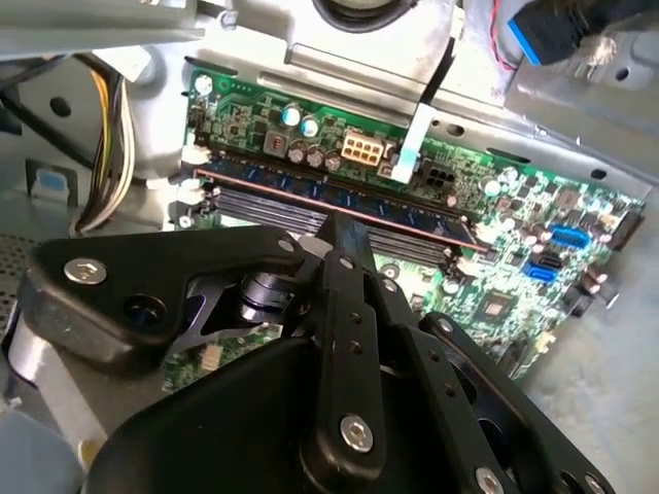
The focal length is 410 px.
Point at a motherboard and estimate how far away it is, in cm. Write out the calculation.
Pixel: (511, 257)
Edge pixels: (202, 180), (616, 294)
Size in the image = √((616 − 202)² + (294 − 180)²) = 429 px
Physical size ≈ 23.5 cm
Depth = focal length × physical size / size in the image = 410 × 23.5 / 429 = 22.5 cm
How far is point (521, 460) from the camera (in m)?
0.085
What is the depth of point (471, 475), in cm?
6.3
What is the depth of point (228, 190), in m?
0.209
